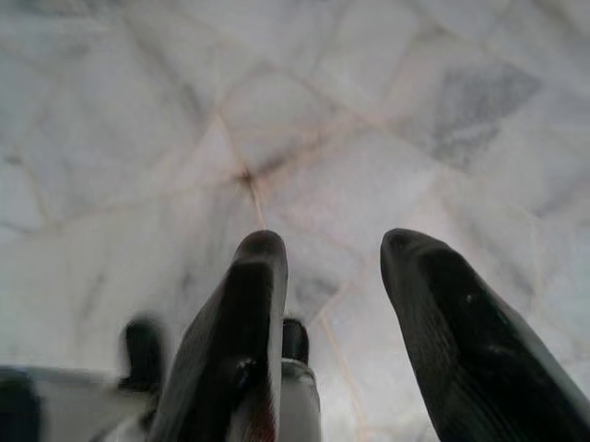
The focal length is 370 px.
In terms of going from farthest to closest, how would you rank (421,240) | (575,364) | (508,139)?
(508,139)
(575,364)
(421,240)

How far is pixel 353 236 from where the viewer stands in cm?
67.5

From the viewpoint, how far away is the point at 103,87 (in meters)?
0.810

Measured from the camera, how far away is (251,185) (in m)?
0.697

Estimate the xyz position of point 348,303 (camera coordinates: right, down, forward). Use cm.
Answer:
(9.0, 15.3, 65.1)

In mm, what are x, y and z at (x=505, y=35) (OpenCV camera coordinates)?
(454, -392, 805)

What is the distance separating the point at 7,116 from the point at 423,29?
3.052 feet

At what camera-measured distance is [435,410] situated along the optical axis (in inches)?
2.77

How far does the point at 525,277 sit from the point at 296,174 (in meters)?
0.447

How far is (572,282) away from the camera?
2.125ft

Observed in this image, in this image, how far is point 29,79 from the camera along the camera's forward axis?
83.2 cm

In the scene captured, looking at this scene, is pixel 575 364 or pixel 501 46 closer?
pixel 575 364

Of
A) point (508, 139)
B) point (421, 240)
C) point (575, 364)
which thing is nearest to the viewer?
point (421, 240)

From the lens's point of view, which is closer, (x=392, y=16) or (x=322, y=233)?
(x=322, y=233)

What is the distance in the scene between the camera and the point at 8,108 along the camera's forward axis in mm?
822

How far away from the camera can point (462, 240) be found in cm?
66.8

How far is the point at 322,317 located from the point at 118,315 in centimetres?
36.0

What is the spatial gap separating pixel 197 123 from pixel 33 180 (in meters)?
0.361

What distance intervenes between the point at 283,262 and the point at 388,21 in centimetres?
86.0

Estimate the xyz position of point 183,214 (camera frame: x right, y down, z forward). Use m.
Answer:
(-0.209, -0.004, 0.691)

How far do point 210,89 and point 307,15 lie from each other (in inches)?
10.69

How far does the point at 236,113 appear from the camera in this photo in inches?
28.97

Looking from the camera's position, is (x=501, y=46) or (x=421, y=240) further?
(x=501, y=46)
